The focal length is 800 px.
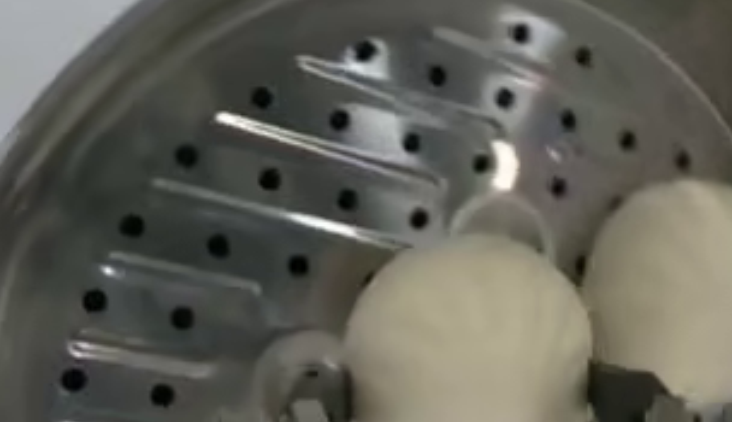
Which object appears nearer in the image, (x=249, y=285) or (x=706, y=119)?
(x=249, y=285)

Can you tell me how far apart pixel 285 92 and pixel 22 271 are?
0.293 feet

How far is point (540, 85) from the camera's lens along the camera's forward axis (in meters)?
0.27

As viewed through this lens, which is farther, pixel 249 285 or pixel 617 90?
pixel 617 90

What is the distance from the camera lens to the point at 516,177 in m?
0.27

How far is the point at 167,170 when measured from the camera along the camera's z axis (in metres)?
0.24

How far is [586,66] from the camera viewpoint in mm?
274

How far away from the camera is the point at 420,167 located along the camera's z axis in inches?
10.26

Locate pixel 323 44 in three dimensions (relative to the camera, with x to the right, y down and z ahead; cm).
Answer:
(-1.3, -5.2, 25.0)

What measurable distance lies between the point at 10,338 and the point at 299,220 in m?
0.09

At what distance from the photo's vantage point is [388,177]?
258 mm

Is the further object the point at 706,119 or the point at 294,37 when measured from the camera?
the point at 706,119

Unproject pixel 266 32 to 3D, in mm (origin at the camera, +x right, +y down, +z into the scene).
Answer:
(-30, -54, 244)

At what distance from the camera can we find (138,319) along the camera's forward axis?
0.789 ft

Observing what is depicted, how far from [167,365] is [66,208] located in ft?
0.18

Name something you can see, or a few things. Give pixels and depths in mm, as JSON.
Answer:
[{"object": "perforated tray", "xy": [268, 208], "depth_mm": 248}]

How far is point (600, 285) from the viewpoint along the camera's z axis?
26.6 cm

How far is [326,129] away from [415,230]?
0.144 feet
